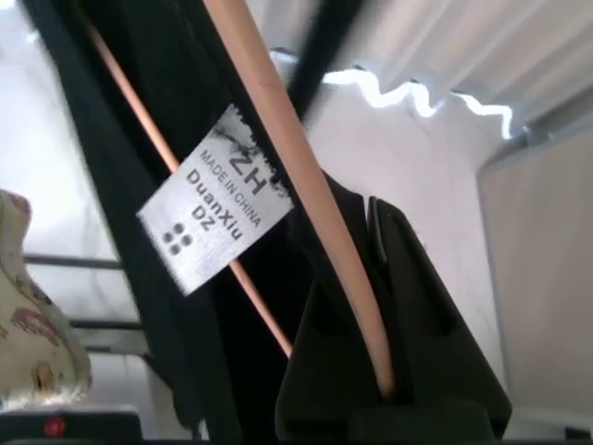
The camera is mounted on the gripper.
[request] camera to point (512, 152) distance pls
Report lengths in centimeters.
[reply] 136.5 cm
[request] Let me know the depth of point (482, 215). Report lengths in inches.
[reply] 52.0 in
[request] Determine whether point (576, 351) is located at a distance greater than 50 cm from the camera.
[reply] Yes
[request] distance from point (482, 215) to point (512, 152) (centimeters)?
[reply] 26.9 cm
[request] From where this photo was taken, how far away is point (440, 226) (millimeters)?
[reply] 1260 mm
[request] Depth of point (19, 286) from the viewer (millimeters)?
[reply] 427 mm
